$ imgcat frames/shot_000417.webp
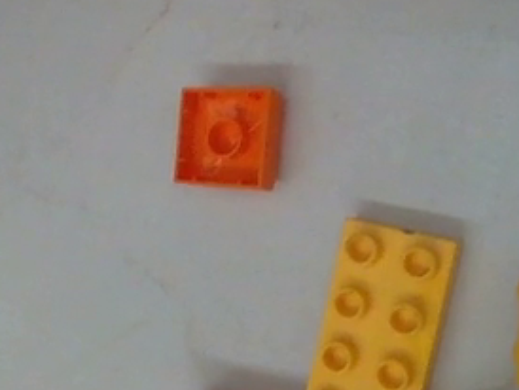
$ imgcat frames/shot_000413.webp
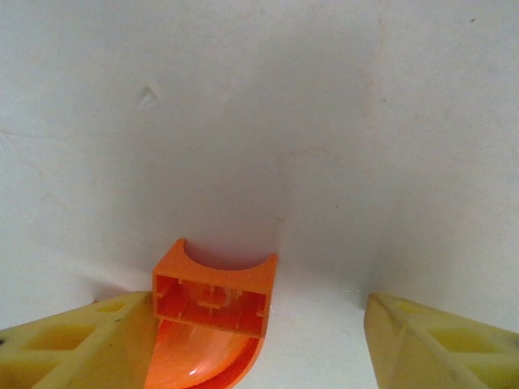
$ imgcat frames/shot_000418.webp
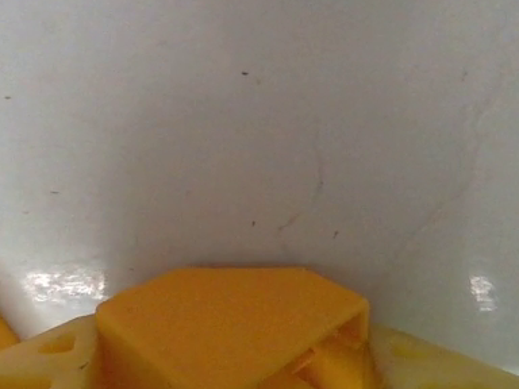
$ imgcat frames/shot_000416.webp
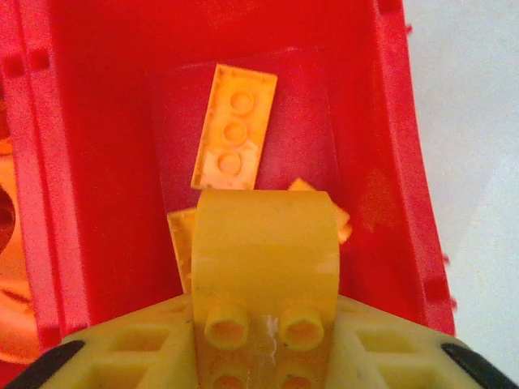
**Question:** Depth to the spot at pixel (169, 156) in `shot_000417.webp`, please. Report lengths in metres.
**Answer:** 0.260 m, roughly.

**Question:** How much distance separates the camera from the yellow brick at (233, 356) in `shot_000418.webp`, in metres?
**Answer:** I'd estimate 0.072 m.

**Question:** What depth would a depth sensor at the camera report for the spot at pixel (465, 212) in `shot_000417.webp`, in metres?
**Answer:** Close to 0.219 m.

